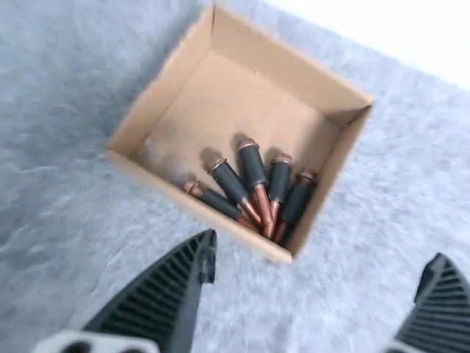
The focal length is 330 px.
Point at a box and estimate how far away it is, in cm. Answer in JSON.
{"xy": [242, 96], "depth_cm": 29.9}
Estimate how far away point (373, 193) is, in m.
0.30
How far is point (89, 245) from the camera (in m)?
0.25
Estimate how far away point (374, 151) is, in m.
0.31
